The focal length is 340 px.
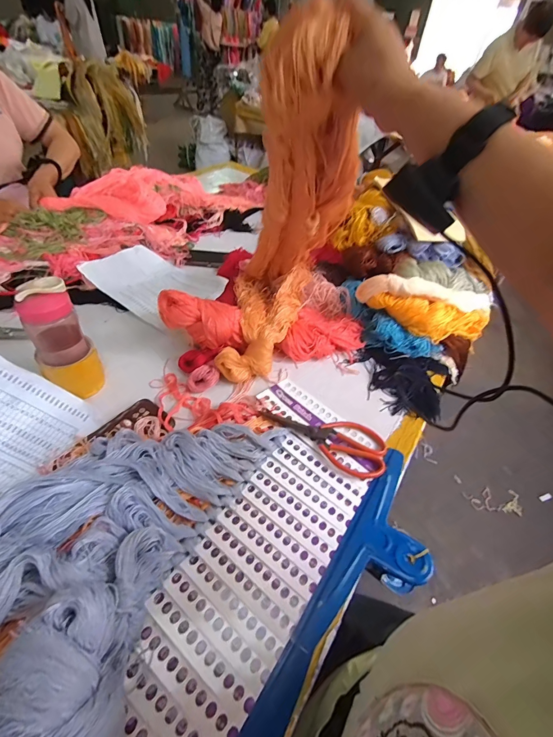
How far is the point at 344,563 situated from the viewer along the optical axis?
1.369 feet

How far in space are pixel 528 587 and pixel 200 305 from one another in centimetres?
53.9

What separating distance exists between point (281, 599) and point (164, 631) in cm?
12.7

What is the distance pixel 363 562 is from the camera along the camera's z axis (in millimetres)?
418

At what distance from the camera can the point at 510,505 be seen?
1.182m

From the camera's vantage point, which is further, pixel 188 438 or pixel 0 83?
pixel 0 83

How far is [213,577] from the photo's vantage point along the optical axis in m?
0.393

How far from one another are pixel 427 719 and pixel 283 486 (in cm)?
29.5

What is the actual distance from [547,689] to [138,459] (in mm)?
417

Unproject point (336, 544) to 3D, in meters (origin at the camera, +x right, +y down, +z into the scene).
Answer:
(0.077, 0.225, 0.434)

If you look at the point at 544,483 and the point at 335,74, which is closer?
the point at 335,74

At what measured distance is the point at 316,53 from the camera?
0.331m

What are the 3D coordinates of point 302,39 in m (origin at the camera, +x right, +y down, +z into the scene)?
(0.025, -0.316, 0.325)

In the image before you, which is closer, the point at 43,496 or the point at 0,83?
the point at 43,496

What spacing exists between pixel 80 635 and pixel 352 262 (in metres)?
0.736

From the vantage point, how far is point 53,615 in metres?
0.294

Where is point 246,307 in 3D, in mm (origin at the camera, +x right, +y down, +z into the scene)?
(-59, -120, 664)

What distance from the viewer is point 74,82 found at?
1863mm

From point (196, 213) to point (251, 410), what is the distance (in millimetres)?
730

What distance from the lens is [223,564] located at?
402mm

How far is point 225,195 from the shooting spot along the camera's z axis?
47.18 inches

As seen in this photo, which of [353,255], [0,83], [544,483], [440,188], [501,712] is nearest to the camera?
[501,712]

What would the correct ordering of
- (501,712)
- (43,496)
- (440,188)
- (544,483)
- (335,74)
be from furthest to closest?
(544,483), (43,496), (335,74), (440,188), (501,712)
